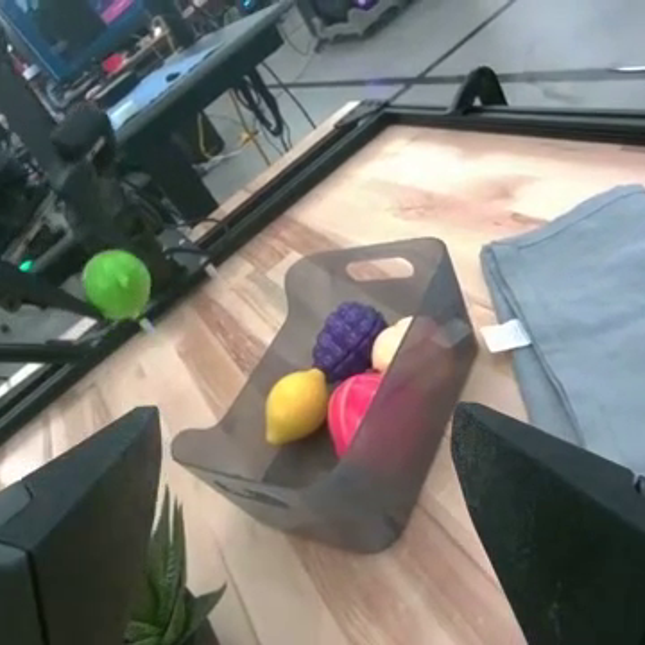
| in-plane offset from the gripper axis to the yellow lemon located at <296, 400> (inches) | right by 1, down by 5 |
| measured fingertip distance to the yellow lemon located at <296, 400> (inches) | 12 |
